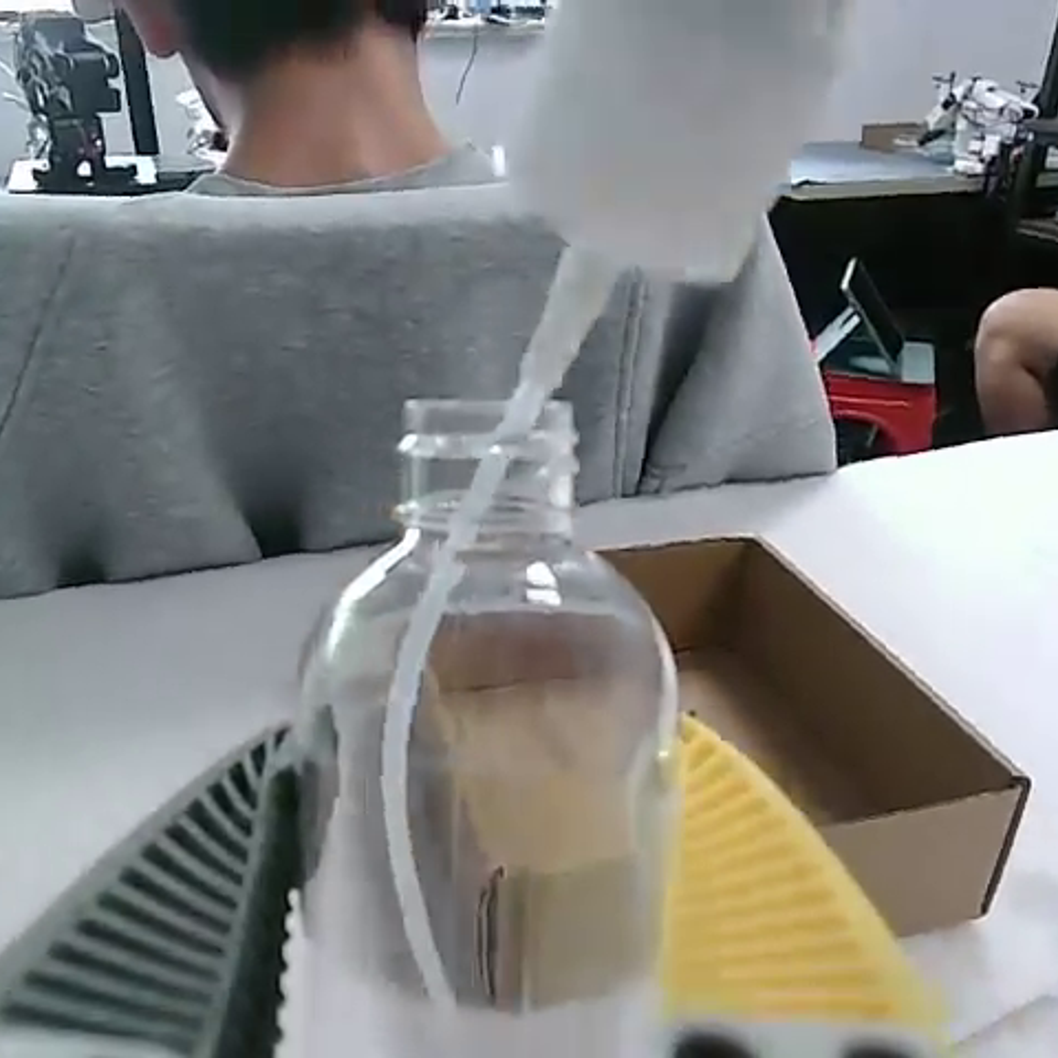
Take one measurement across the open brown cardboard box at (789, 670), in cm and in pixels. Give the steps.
True size: about 16.1 cm
Edge pixels: (671, 544), (997, 892)
Apparent size = sqrt((997 - 671)^2 + (892 - 544)^2) = 477 px
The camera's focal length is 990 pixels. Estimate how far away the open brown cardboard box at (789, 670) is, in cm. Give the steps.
Depth = focal length * true size / apparent size = 990 * 16.1 / 477 = 33.4 cm
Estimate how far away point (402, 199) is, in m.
0.415
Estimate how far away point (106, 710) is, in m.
0.390
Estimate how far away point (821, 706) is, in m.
0.357
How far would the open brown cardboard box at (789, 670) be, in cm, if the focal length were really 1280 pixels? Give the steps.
Depth = focal length * true size / apparent size = 1280 * 16.1 / 477 = 43.2 cm
